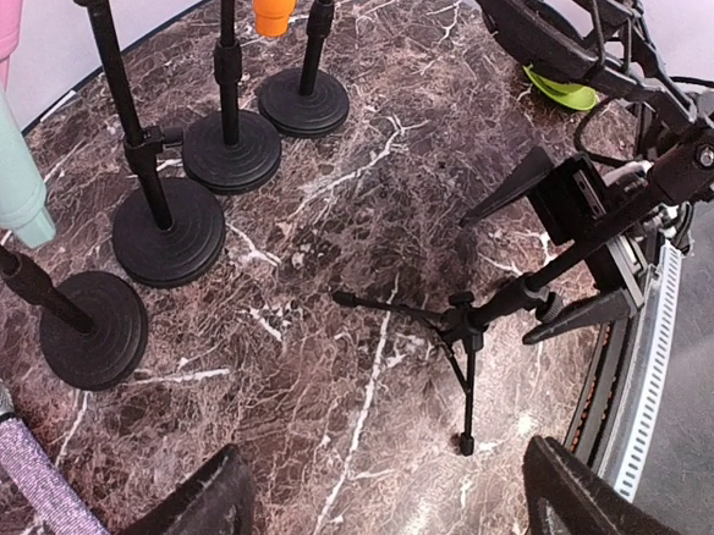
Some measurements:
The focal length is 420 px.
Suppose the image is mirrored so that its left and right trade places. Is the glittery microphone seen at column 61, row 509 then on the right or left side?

right

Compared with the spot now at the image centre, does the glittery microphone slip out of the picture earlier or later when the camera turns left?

later

